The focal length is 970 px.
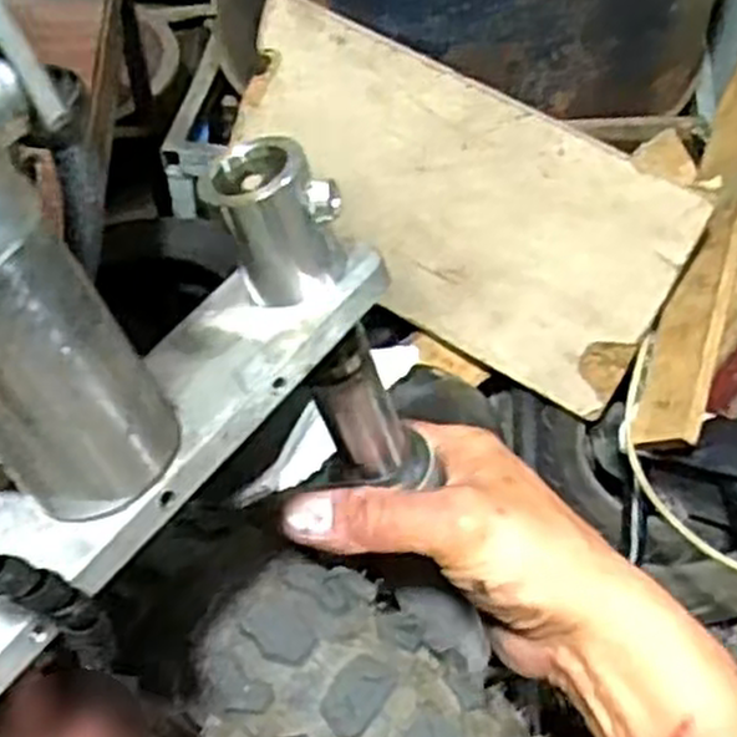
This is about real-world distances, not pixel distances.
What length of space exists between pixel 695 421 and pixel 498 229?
260 mm

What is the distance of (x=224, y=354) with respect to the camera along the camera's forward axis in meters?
0.307

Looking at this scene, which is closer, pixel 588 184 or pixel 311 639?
pixel 311 639

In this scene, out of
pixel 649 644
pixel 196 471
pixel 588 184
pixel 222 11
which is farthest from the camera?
pixel 222 11

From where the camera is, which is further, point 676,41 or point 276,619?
point 676,41

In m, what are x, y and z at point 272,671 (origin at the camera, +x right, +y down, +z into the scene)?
(-0.034, 0.108, 0.339)

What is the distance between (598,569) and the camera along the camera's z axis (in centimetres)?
35.2

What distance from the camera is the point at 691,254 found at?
2.792 feet

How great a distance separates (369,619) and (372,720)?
0.127ft

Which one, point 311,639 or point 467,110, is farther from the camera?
point 467,110

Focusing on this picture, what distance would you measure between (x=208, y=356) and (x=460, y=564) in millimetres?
120

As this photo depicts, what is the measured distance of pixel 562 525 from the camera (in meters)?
0.358

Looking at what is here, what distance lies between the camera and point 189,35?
145.3 centimetres

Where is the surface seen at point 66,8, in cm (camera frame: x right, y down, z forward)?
(-28.7, -34.3, 94.8)

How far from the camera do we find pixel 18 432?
25.3cm

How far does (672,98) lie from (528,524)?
82.5cm

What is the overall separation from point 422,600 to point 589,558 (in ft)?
0.343

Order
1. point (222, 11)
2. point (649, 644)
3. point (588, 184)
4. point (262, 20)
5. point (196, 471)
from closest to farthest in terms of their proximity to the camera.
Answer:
1. point (196, 471)
2. point (649, 644)
3. point (588, 184)
4. point (262, 20)
5. point (222, 11)

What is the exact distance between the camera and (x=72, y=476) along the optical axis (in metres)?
0.268

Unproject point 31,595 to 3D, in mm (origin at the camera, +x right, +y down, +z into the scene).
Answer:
(-81, 55, 234)

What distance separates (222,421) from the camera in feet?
0.938

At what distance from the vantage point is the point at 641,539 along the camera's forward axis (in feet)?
2.774

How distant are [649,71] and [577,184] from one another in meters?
0.215
